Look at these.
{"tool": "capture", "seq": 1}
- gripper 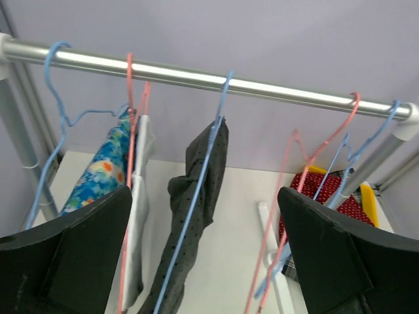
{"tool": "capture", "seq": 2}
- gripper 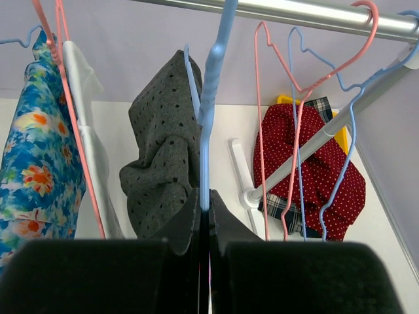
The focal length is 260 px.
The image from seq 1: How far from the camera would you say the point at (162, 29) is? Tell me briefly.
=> Around 0.523 meters.
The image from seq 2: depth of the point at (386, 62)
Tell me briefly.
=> It's 0.772 meters away.
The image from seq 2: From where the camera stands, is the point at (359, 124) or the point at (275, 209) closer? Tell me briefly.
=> The point at (275, 209) sits closer.
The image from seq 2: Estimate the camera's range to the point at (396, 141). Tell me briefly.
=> Around 0.833 meters.
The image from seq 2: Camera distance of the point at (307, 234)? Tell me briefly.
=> Depth: 0.629 meters.
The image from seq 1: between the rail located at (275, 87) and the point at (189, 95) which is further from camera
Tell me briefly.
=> The more distant is the point at (189, 95).
